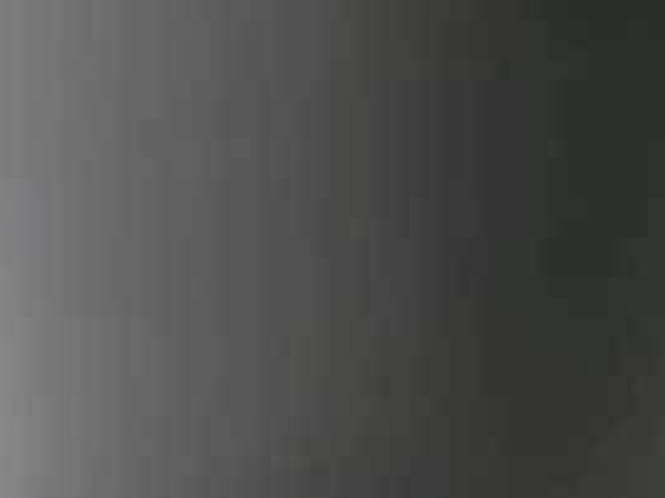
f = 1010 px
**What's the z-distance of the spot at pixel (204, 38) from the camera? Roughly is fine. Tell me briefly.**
The estimated depth of the spot at pixel (204, 38) from the camera is 5 centimetres.

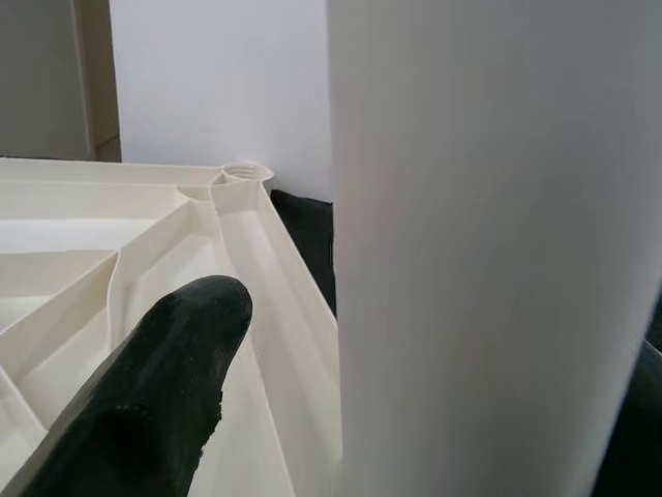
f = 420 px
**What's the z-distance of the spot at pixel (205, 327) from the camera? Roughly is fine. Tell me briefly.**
The estimated depth of the spot at pixel (205, 327) from the camera is 7 centimetres.

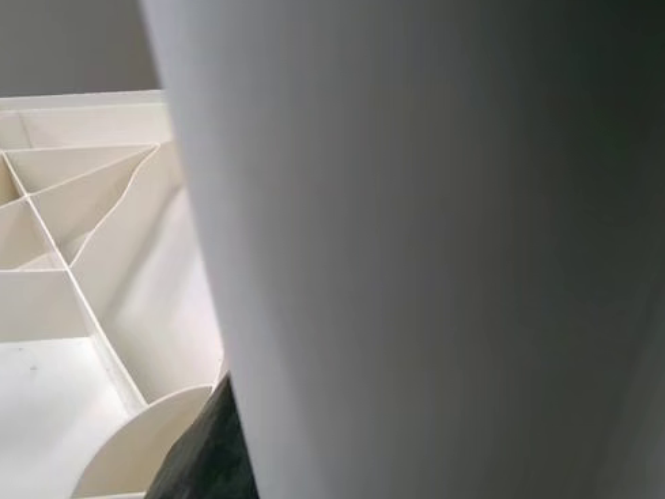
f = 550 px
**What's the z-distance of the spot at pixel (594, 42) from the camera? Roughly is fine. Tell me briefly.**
The estimated depth of the spot at pixel (594, 42) from the camera is 4 centimetres.

